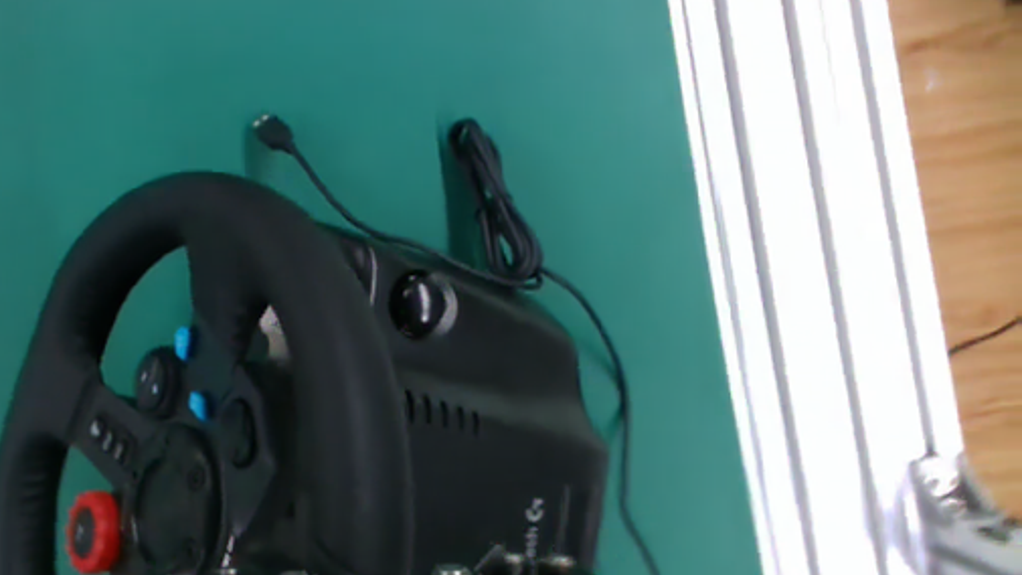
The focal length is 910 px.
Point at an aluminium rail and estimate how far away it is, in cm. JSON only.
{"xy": [812, 292], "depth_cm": 54.8}
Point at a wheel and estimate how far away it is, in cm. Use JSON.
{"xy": [258, 412], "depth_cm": 33.6}
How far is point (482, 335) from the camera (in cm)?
45.0
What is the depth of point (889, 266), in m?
0.55
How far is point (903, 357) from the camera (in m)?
0.55
